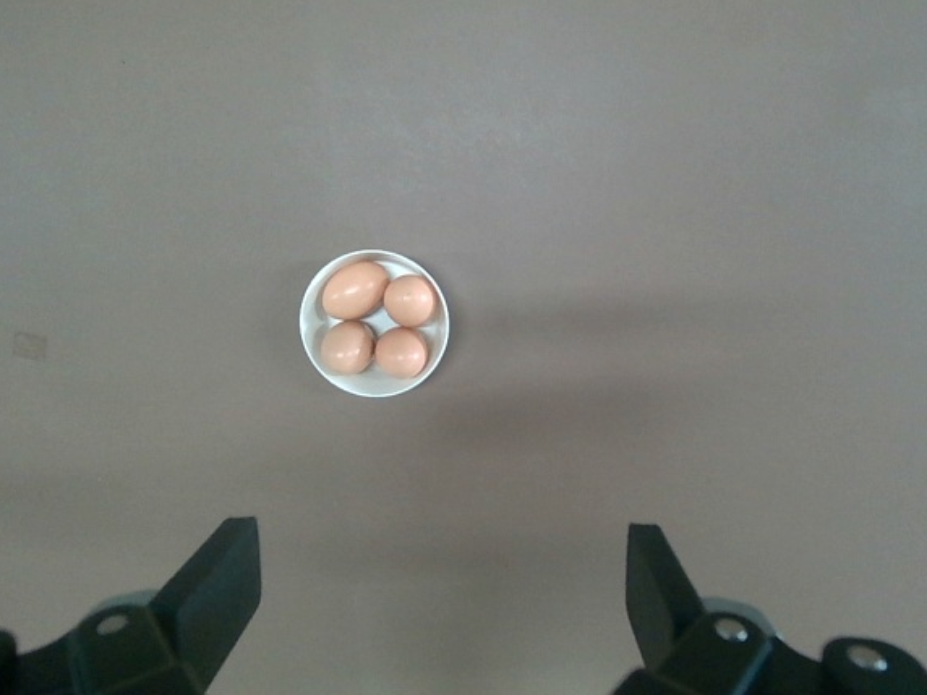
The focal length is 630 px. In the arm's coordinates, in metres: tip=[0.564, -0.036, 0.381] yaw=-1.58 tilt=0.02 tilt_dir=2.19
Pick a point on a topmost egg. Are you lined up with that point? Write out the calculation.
Topmost egg: at (354, 290)
Going straight down, the gripper lands at: (479, 321)
Gap right in the image ≈ -0.100 m
Gap up in the image ≈ 0.032 m
Image right, in the arm's axes = (cos(yaw), sin(yaw)) = (cos(-1.58), sin(-1.58)) = (-0.009, -1.000)
Image up, in the arm's axes = (-sin(yaw), cos(yaw)) = (1.000, -0.009)
Move = gap right × image right + gap up × image up = -0.100 × (-0.009, -1.000) + 0.032 × (1.000, -0.009) = (0.033, 0.100) m
Target = tip + move = (0.564, -0.036) + (0.033, 0.100) = (0.597, 0.064) m
Length of the move = √(0.033² + 0.100²) = 0.105 m
Lined up (within 0.02 m)? 0.105 ≥ 0.02, so no
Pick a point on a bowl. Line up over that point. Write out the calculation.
Bowl: at (373, 383)
Going straight down, the gripper lands at: (479, 321)
Gap right in the image ≈ -0.088 m
Gap up in the image ≈ -0.045 m
Image right, in the arm's axes = (cos(yaw), sin(yaw)) = (cos(-1.58), sin(-1.58)) = (-0.009, -1.000)
Image up, in the arm's axes = (-sin(yaw), cos(yaw)) = (1.000, -0.009)
Move = gap right × image right + gap up × image up = -0.088 × (-0.009, -1.000) + (-0.045) × (1.000, -0.009) = (-0.044, 0.088) m
Target = tip + move = (0.564, -0.036) + (-0.044, 0.088) = (0.520, 0.052) m
Length of the move = √((-0.044)² + 0.088²) = 0.098 m
Lined up before moving (within 0.02 m)? 0.098 ≥ 0.02, so no
